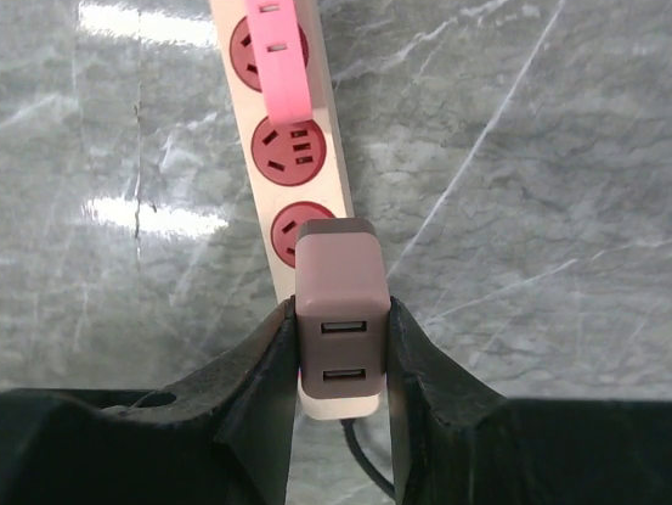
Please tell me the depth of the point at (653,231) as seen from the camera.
about 0.254 metres

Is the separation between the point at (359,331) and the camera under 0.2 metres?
yes

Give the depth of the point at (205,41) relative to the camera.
about 0.252 metres

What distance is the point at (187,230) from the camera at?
about 0.285 metres

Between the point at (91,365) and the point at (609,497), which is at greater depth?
the point at (91,365)

